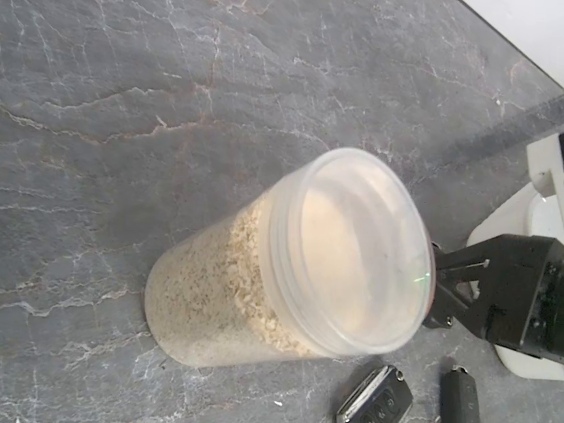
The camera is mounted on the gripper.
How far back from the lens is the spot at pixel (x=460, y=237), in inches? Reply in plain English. The distance between the lens and the spot at pixel (x=460, y=237) is 16.8 in.
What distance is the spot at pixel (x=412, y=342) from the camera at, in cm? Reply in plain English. The spot at pixel (x=412, y=342) has a depth from the camera of 34.1 cm.
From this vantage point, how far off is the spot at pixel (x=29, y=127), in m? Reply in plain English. The estimated depth of the spot at pixel (x=29, y=127) from the camera is 0.206 m.
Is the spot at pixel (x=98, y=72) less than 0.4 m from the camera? yes
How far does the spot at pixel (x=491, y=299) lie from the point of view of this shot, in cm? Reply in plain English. From the viewpoint of this photo, the spot at pixel (x=491, y=299) is 28.7 cm away.
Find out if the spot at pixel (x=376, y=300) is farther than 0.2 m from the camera no
